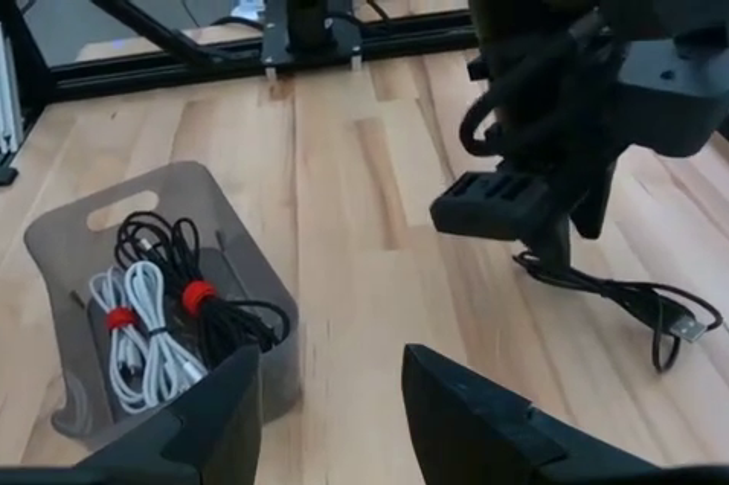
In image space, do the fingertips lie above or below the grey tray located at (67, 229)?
below
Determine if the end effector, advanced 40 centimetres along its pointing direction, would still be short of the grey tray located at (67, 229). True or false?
false
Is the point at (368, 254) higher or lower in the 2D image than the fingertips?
higher
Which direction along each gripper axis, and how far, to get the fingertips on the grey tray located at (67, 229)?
17.7 centimetres to the left, 3.7 centimetres down, 25.8 centimetres forward
